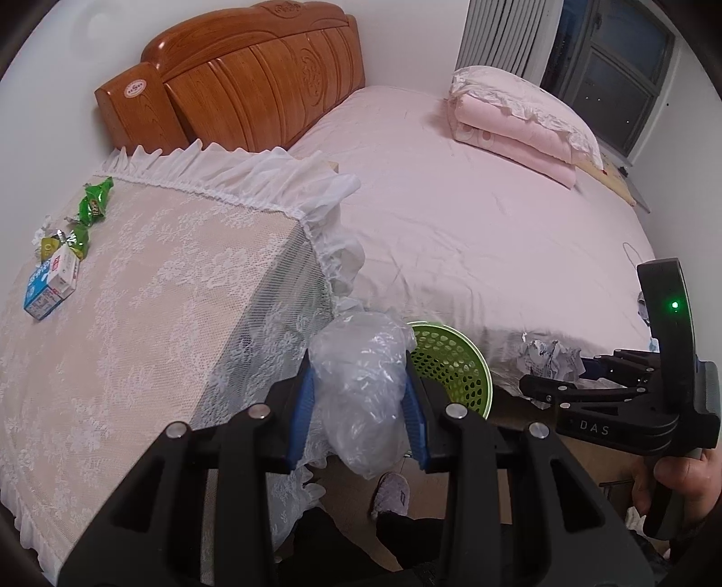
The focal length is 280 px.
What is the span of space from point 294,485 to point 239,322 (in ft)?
1.766

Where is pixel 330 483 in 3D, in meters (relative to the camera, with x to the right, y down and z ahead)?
(-0.089, 0.665, 0.811)

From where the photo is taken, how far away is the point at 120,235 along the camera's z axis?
272mm

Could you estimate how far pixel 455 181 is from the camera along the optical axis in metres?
0.850

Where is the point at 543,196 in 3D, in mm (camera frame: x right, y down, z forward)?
(750, -391, 877)

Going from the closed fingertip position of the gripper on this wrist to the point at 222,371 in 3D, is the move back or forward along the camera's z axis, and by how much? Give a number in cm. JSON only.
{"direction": "forward", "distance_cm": 7.3}

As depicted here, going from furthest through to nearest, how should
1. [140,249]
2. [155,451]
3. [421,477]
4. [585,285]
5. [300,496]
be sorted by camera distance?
[421,477]
[585,285]
[300,496]
[140,249]
[155,451]

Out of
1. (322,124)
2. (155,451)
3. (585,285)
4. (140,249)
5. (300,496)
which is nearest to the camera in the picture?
(155,451)

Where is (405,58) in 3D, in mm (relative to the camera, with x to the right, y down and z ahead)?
(297, -1400, 1188)

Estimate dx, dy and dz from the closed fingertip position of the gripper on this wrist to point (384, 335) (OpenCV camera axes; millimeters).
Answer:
(13, -17, -12)

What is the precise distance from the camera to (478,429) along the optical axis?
0.219 feet

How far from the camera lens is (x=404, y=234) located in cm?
69.9

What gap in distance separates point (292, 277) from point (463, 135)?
1.110 m

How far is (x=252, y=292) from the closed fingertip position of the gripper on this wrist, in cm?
13.8

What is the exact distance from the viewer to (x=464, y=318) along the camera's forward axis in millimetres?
596

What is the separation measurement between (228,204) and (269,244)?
0.302ft

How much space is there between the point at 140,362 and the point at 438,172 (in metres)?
0.967

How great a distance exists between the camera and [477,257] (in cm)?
67.5

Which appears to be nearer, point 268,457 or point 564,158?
point 268,457

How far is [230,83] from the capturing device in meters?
0.527

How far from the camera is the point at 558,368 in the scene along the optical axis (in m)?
0.174

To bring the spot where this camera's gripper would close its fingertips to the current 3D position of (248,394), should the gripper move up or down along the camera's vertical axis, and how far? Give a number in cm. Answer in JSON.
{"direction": "down", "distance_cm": 7.0}

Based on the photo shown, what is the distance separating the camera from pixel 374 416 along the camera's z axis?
10.4cm

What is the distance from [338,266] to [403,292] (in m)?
0.297

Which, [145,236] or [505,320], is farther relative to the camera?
[505,320]

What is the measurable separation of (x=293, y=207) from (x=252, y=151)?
0.591 m

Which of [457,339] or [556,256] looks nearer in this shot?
[457,339]
